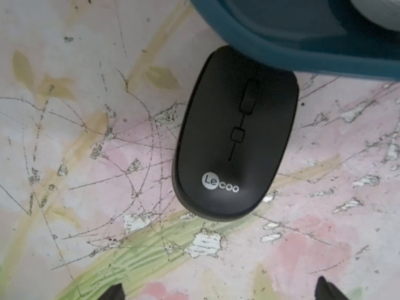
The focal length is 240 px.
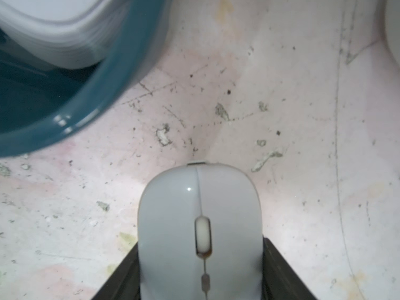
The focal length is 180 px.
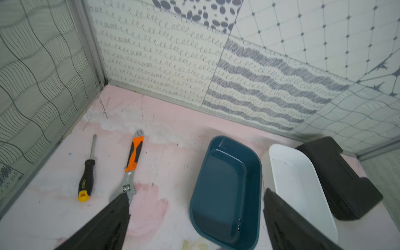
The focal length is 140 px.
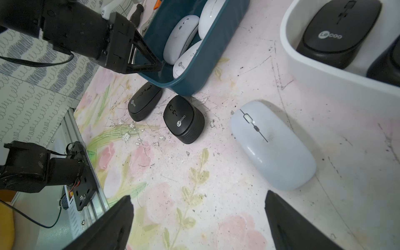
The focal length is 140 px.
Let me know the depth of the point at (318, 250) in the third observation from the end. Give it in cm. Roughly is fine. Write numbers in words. fourteen centimetres
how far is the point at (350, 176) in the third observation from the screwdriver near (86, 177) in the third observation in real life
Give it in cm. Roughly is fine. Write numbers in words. seventy-seven centimetres
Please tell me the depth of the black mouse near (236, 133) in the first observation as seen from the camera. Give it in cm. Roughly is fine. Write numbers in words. twelve centimetres
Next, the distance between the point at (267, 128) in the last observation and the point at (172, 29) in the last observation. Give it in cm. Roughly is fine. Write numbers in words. twenty-nine centimetres
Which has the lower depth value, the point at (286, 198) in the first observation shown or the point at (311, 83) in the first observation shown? the point at (311, 83) in the first observation shown
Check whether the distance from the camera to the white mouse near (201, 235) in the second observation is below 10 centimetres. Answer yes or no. yes
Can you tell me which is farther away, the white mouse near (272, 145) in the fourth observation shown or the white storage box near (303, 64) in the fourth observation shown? the white mouse
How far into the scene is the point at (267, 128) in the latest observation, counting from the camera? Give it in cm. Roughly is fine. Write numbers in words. seventeen centimetres
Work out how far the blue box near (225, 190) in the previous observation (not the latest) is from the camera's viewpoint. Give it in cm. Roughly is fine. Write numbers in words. forty centimetres
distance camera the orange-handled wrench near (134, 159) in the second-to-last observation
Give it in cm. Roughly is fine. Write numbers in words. thirty-eight centimetres
